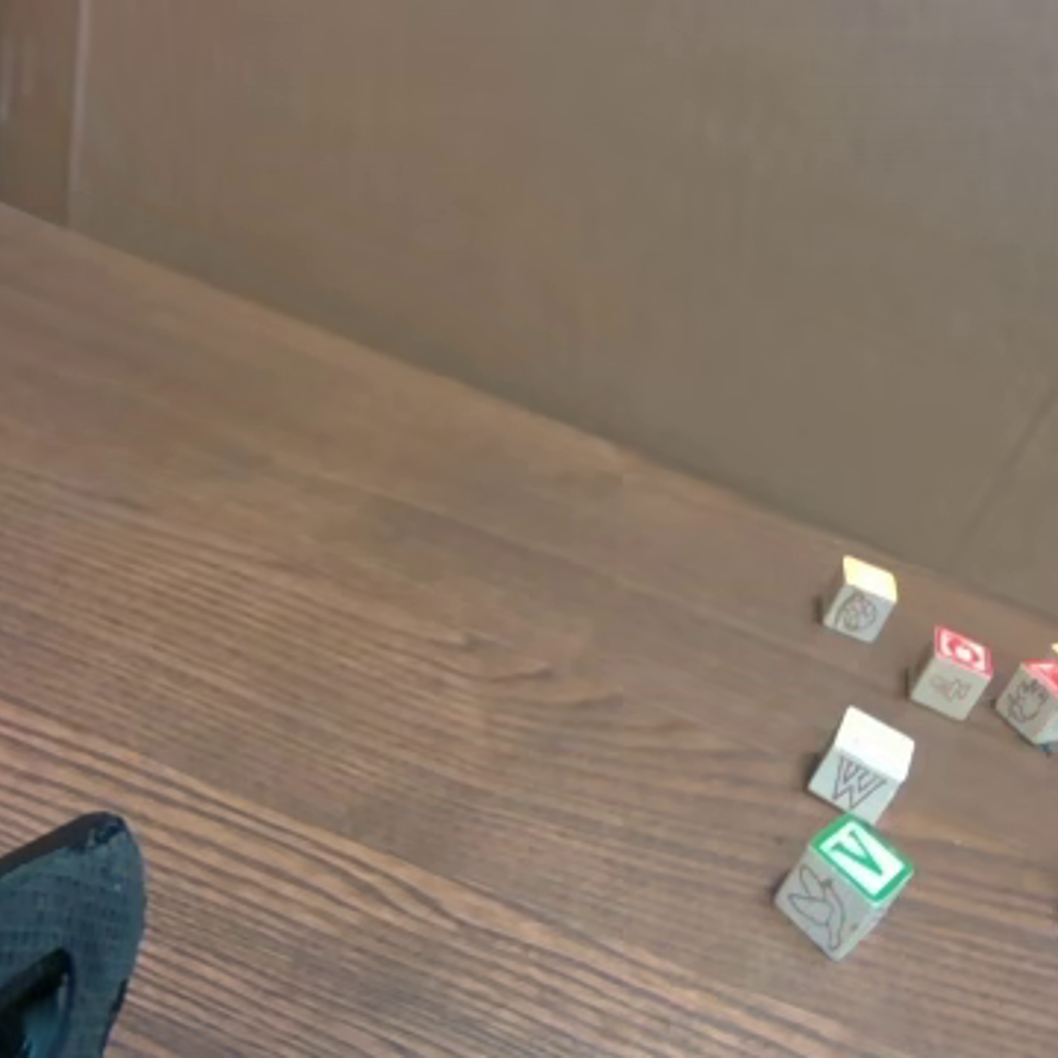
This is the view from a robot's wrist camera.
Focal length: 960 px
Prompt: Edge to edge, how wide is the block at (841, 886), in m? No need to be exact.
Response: ~0.04 meters

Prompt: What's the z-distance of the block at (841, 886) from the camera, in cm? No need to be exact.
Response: ~31 centimeters

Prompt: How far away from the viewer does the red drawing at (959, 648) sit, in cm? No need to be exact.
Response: ~48 centimeters

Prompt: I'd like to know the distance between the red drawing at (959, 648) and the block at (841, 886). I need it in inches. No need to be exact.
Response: ~8 inches

